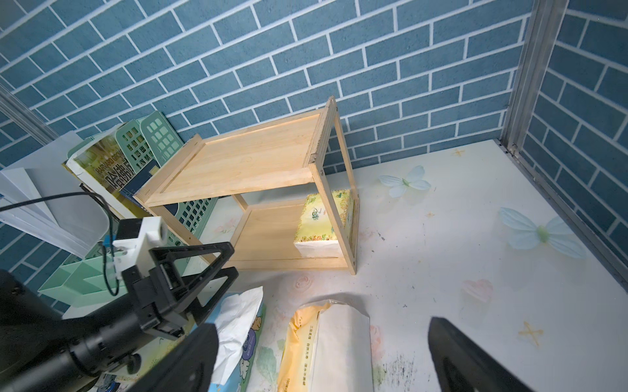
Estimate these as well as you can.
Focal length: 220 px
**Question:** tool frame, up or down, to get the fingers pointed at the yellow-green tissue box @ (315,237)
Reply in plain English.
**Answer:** To aim directly at the yellow-green tissue box @ (315,237), the end effector must shift, in its own frame, down.

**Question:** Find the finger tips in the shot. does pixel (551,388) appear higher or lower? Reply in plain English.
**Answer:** Pixel (551,388) is lower in the shot.

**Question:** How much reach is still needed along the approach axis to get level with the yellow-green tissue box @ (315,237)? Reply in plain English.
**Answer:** Only counting the approach direction, the yellow-green tissue box is forward of the fingertip plane by 10.2 inches.

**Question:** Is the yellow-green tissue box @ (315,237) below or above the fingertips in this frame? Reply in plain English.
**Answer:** The yellow-green tissue box @ (315,237) appears above the fingertips in the frame.

